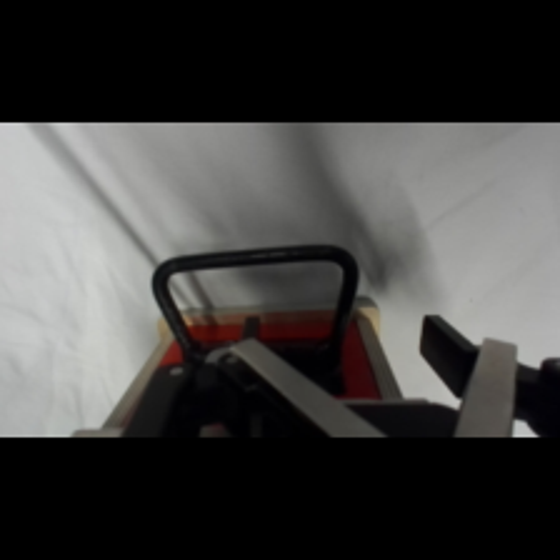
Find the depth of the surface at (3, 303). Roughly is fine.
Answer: about 22 cm
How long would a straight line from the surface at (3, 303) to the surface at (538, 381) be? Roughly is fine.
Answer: about 31 cm
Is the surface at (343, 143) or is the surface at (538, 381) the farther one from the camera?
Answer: the surface at (343, 143)
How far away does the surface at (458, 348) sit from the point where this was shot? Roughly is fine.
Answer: about 12 cm
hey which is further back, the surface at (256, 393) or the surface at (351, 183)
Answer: the surface at (351, 183)
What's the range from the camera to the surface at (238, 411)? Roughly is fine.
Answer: about 10 cm
